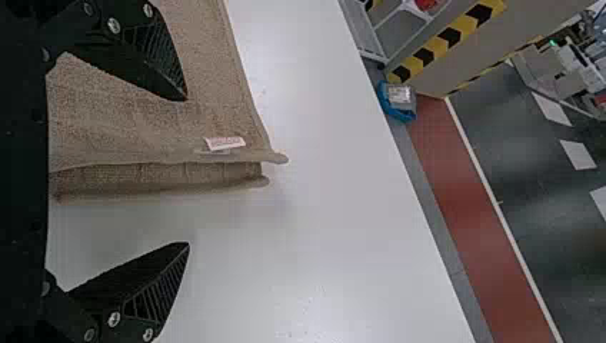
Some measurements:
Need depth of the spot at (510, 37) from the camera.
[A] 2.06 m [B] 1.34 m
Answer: [A]
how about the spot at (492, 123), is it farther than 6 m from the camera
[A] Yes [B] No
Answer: [B]
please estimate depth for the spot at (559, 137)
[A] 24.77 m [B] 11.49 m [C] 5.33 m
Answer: [C]
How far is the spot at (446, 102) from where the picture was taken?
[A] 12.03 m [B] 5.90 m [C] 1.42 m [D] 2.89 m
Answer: [D]
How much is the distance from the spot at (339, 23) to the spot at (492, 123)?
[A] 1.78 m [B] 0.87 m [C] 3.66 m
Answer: [C]
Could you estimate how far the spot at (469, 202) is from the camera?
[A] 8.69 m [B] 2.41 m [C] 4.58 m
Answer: [B]
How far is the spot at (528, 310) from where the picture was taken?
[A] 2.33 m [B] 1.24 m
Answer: [A]
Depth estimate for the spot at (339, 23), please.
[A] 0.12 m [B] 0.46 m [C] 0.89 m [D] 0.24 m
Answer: [B]
